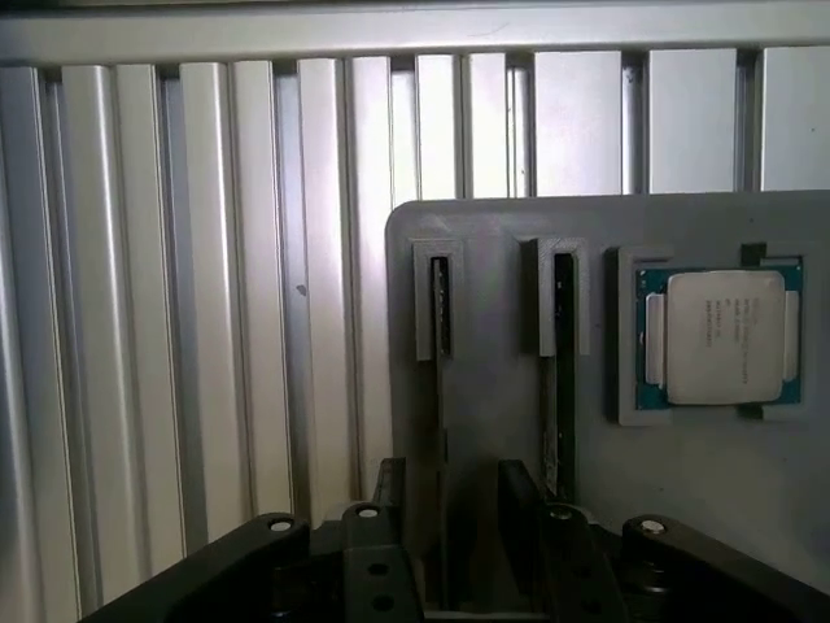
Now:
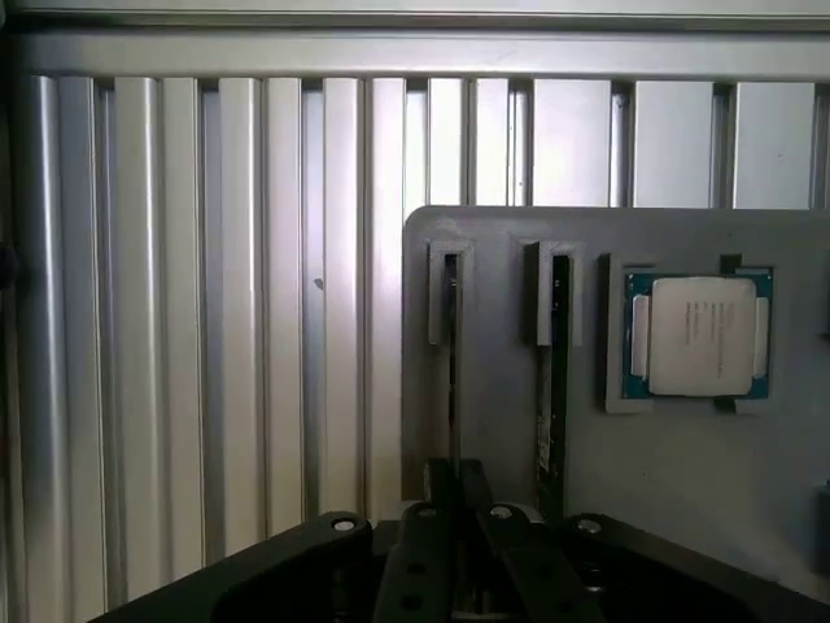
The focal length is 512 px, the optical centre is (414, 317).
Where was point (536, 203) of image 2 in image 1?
[540, 192]
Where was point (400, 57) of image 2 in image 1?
[382, 33]
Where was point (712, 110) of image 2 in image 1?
[736, 82]
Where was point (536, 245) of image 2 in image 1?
[534, 242]
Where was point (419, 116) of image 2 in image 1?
[407, 98]
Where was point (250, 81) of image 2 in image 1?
[215, 65]
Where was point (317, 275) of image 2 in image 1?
[299, 281]
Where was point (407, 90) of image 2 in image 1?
[392, 69]
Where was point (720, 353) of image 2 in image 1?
[746, 357]
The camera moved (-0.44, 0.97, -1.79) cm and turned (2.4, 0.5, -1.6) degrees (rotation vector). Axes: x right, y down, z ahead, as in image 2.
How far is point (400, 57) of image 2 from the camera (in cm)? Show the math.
Match in image 1: (382, 33)
Lens distortion: small
Without the rotation = (382, 33) rotated by (-2.4, -0.5, 1.6) degrees = (386, 59)
Disparity in x = 386 − 400 = -14 px
Pixels from centre = 386 − 414 = -28 px
Depth = (focal length × move right − pixels from centre × move ahead) ÷ disparity = (512 × (-0.44) − (-28) × (-1.79)) ÷ (-14) = (-225.28 − 50.12) ÷ (-14) = -275.4 ÷ (-14) = 19.7 cm
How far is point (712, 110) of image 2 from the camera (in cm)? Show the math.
Match in image 1: (736, 82)
Lens distortion: small
Without the rotation = (736, 82) rotated by (-2.4, -0.5, 1.6) degrees = (730, 117)
Disparity in x = 730 − 712 = 18 px
Pixels from centre = 730 − 414 = 316 px
Depth = (focal length × move right − pixels from centre × move ahead) ÷ disparity = (512 × (-0.44) − 316 × (-1.79)) ÷ 18 = (-225.28 − (-565.64)) ÷ 18 = 340.36 ÷ 18 = 18.9 cm
